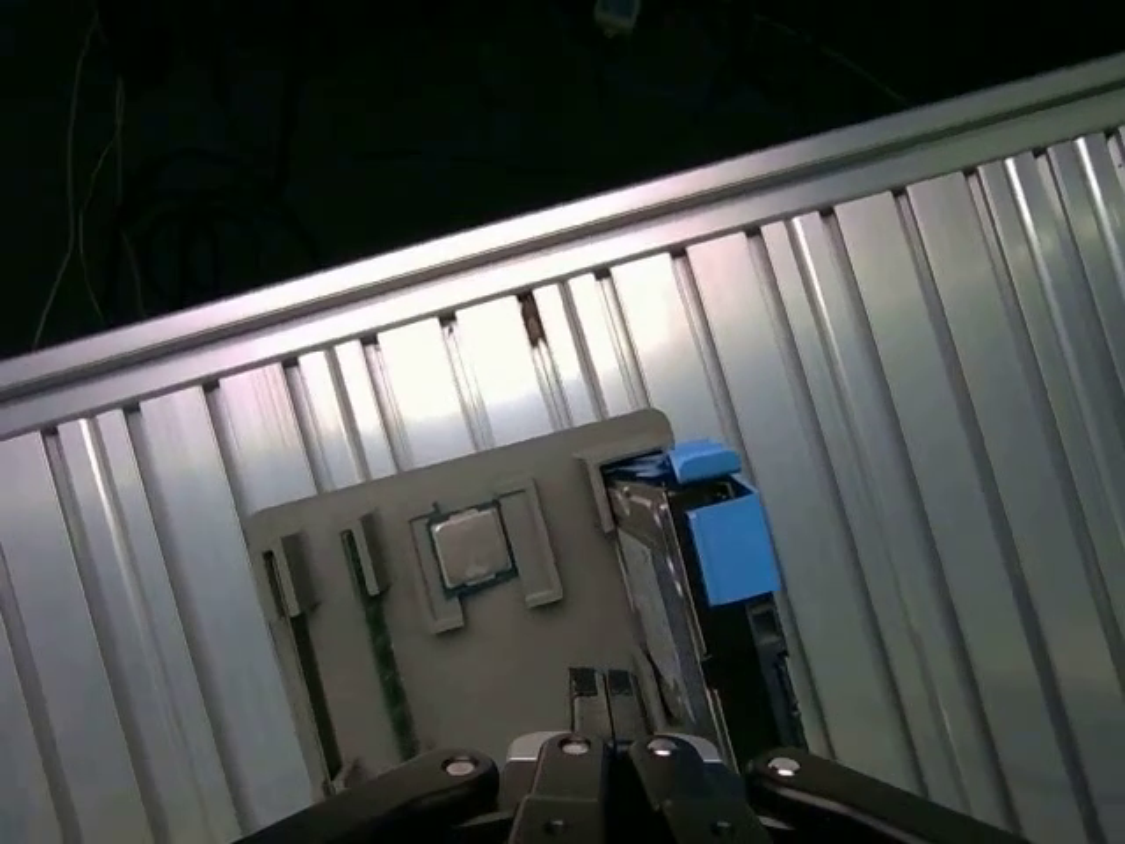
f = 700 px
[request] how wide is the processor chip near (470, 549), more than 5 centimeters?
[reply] No.
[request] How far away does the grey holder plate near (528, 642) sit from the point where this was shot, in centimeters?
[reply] About 33.0 centimeters.
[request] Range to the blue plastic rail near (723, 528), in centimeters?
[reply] About 18.3 centimeters.
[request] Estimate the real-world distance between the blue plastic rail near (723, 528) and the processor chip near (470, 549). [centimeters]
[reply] About 16.6 centimeters.
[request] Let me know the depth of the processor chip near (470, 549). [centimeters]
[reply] About 32.2 centimeters.
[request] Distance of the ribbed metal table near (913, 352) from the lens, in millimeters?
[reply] About 352 millimeters.
